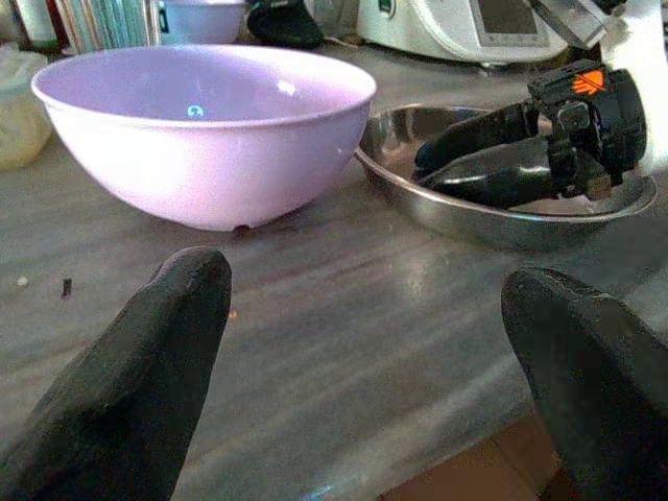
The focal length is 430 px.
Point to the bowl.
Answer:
(204, 125)

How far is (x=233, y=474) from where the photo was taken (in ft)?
0.357

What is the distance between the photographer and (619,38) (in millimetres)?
195

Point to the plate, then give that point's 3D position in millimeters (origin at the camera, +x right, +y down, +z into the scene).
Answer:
[491,225], at (70, -11, 191)

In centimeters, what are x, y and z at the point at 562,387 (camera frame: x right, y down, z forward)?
(4.1, 2.5, 7.7)

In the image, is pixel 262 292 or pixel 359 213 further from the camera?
pixel 359 213

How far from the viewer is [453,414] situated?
5.05 inches

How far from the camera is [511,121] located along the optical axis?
9.01 inches

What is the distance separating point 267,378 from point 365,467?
40mm

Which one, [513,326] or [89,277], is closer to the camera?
[513,326]

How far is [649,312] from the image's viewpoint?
0.172 m

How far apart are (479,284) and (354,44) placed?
58.1 centimetres

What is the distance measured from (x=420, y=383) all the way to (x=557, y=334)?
0.064m

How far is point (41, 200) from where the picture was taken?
0.697 ft

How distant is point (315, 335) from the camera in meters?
0.149

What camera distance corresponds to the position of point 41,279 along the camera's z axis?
0.164 metres

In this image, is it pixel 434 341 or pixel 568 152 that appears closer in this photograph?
pixel 434 341

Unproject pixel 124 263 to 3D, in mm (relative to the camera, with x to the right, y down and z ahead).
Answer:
(-88, 6, 175)

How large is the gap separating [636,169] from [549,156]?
0.172 ft
